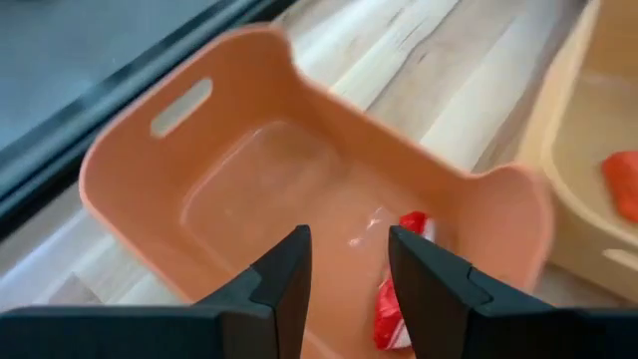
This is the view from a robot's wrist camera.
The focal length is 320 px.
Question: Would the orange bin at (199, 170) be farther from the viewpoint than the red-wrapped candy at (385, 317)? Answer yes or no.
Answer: yes

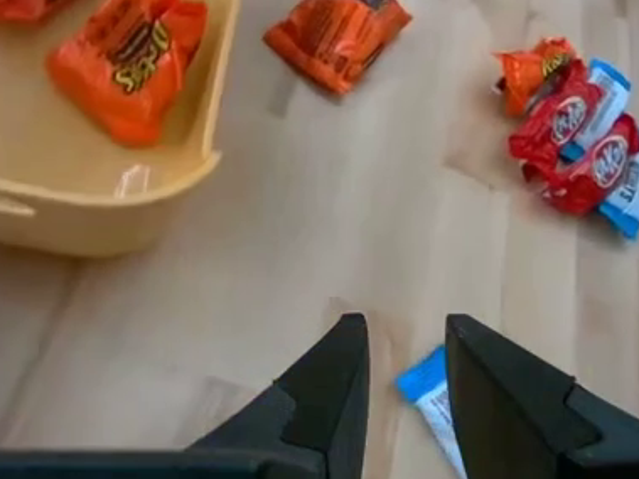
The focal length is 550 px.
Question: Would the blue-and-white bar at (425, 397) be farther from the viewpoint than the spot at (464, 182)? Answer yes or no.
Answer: no

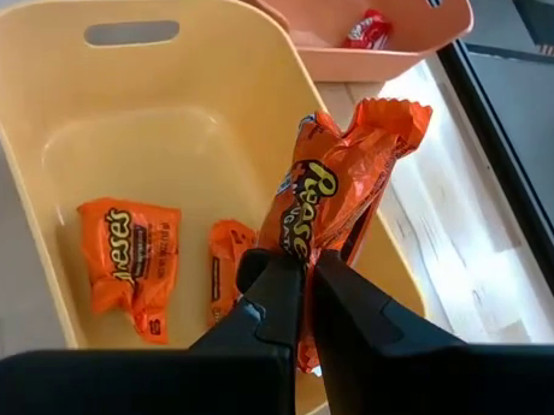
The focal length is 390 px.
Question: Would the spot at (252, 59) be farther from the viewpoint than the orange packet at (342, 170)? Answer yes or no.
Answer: yes

